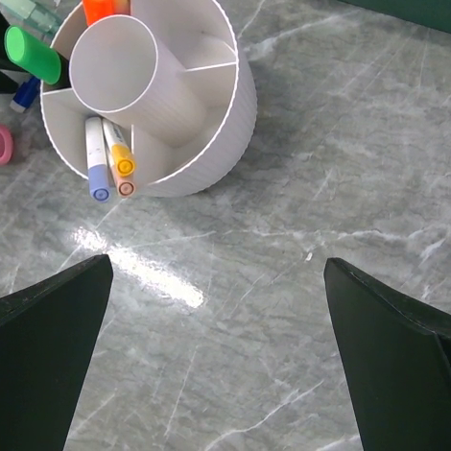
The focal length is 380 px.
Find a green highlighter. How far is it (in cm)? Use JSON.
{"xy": [35, 57], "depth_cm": 23.7}
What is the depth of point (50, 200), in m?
0.379
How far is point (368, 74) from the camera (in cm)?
30.5
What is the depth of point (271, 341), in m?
0.314
